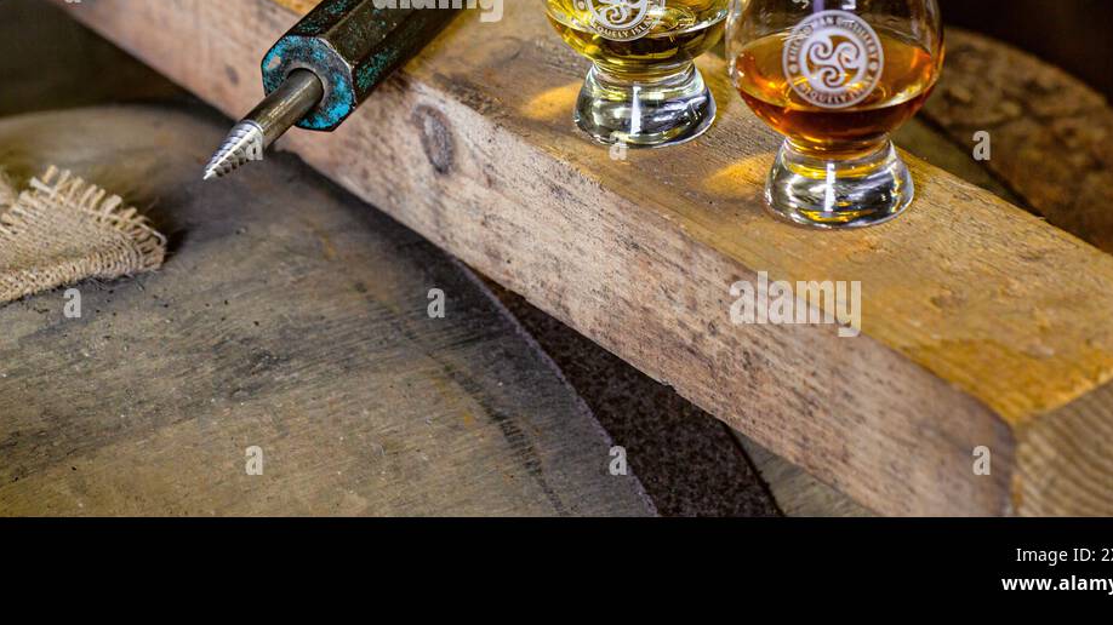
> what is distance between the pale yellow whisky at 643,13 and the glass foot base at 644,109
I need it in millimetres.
29mm
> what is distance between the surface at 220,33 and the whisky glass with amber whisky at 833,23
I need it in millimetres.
271mm
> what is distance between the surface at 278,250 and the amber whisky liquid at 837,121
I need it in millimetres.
220mm
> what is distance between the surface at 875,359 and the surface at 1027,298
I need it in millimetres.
48mm
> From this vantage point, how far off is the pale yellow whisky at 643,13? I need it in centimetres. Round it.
80cm
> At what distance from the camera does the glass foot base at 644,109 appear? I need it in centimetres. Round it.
80cm
